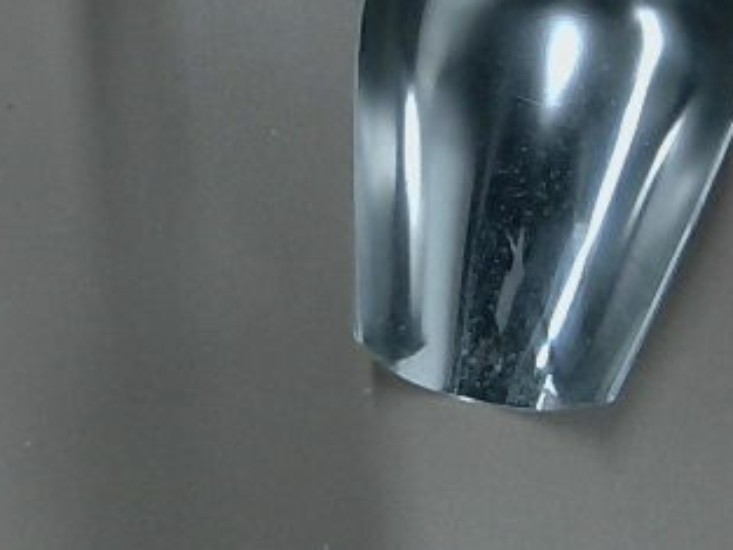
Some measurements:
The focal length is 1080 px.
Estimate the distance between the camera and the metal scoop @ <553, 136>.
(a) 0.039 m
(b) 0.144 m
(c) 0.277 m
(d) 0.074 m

(c)

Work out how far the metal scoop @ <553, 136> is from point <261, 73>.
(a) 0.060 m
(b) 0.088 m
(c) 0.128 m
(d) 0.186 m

(b)

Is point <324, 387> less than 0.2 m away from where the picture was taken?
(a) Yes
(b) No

(b)

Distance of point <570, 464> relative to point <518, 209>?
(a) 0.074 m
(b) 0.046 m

(a)

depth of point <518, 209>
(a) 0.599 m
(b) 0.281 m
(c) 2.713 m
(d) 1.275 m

(b)

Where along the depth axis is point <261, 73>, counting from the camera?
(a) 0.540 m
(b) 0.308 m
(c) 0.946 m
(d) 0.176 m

(b)

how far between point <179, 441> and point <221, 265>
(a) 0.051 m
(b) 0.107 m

(a)

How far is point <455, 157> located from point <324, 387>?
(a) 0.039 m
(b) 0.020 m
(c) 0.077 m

(c)

